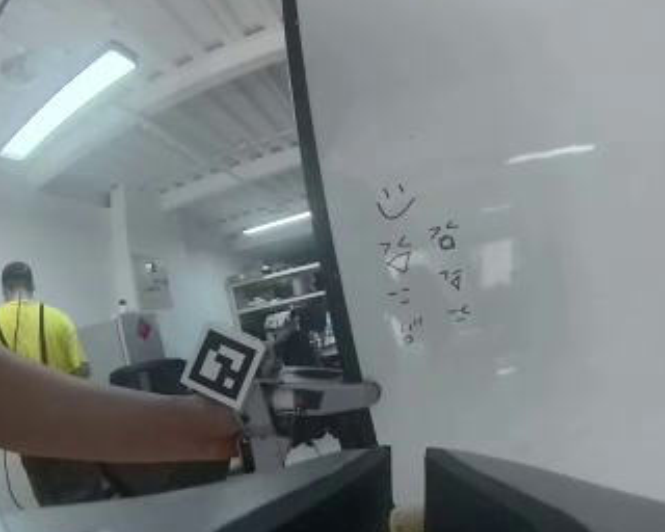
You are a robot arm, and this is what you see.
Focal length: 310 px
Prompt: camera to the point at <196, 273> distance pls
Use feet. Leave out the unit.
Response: 13.5

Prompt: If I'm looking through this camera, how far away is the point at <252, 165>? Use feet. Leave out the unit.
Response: 11.2

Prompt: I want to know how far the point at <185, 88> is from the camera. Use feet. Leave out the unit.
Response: 6.1

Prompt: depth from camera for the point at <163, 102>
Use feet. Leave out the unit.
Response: 6.3

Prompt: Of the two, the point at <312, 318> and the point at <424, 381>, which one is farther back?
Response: point at <312, 318>

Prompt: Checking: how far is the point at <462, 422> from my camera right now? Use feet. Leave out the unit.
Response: 1.0

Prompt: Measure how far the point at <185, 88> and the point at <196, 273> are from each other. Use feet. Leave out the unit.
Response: 8.8

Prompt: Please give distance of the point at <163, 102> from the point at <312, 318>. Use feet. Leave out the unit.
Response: 9.7

